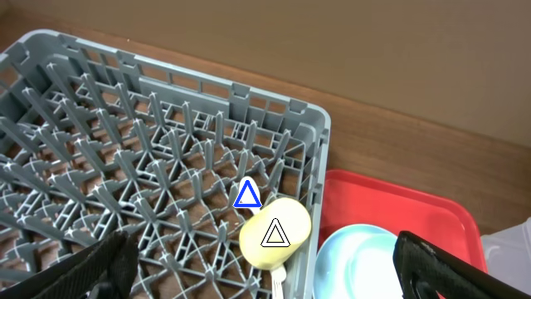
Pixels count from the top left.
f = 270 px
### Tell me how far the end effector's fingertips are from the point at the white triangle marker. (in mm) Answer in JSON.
{"estimate_mm": 217}

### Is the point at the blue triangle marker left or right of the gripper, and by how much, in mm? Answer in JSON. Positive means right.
{"right_mm": -28}

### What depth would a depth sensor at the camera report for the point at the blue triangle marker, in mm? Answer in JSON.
{"estimate_mm": 407}

